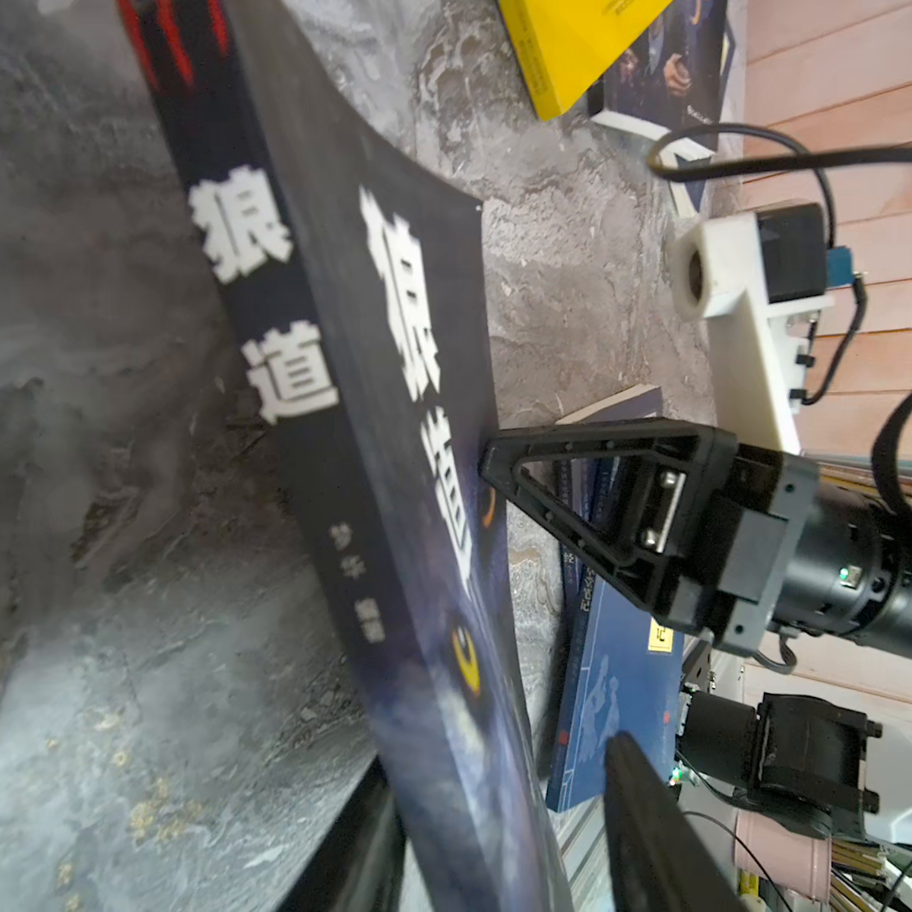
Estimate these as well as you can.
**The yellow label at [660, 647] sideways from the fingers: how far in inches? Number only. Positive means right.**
+4.0

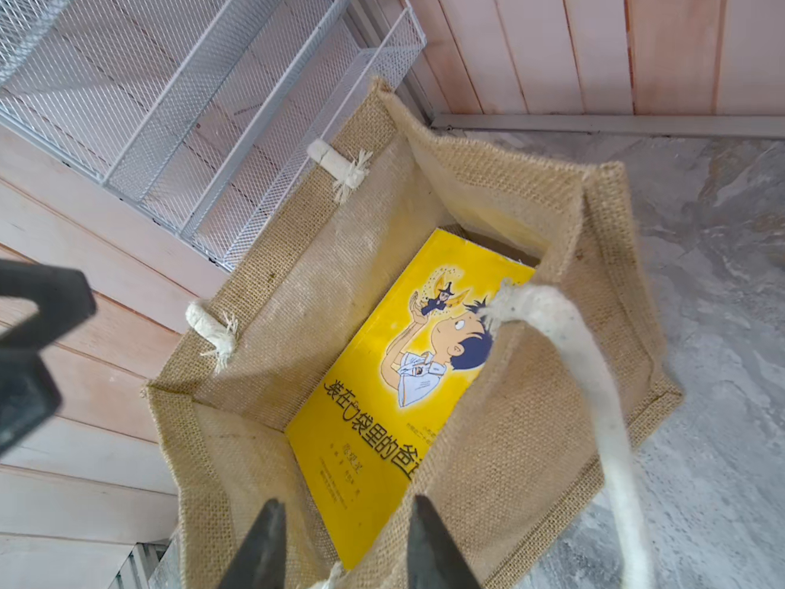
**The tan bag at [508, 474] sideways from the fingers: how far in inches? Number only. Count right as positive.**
+3.2

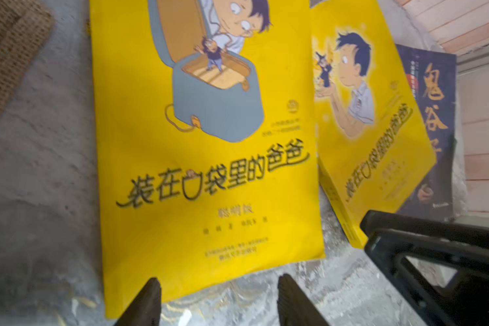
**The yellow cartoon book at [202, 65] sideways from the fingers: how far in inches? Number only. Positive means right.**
-0.4

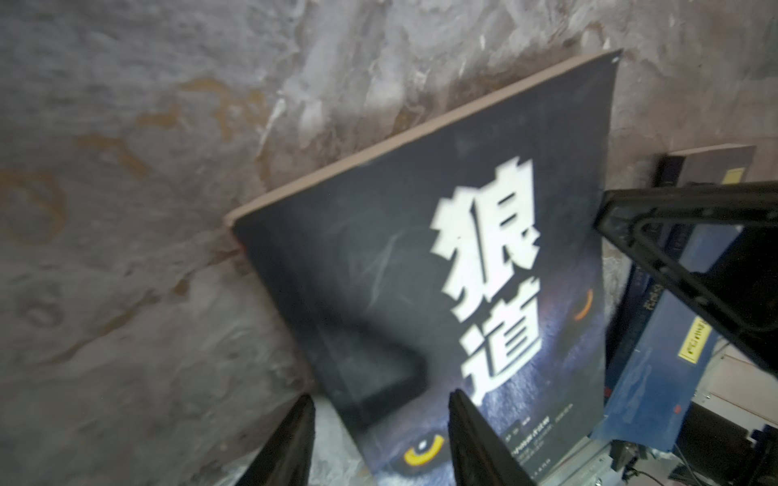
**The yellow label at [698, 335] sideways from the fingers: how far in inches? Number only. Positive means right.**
+9.5

